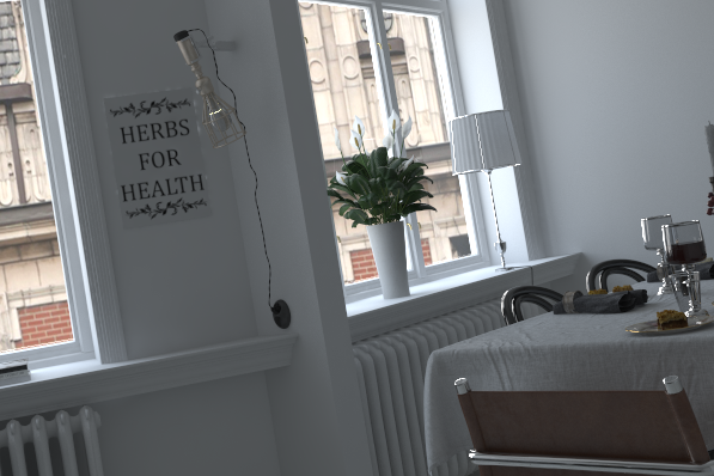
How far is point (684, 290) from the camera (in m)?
2.386
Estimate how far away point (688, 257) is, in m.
2.285
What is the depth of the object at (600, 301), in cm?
274.6
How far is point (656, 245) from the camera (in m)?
2.894
